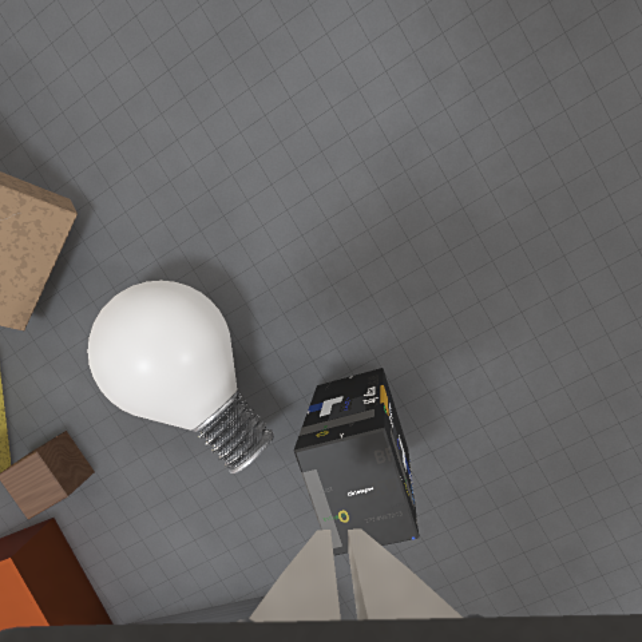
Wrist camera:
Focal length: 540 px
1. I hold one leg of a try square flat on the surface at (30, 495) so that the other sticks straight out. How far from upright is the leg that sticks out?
0°
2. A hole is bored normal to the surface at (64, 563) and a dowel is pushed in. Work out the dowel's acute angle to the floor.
0°
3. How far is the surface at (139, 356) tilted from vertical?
79°
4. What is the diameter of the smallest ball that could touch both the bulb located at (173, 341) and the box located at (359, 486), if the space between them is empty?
0.019 metres
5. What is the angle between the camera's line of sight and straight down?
13°
